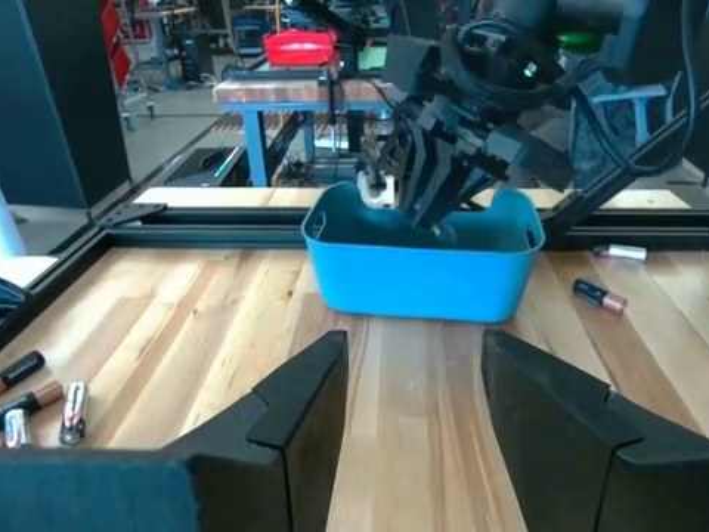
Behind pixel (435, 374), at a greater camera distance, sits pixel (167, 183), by 1.311 meters.
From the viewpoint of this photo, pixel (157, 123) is 4.525 meters away.
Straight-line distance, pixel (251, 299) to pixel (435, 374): 0.197 meters.
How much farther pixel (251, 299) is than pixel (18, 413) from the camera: 0.135 meters.
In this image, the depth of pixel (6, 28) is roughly 2.448 meters.
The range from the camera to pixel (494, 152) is 0.289 meters.
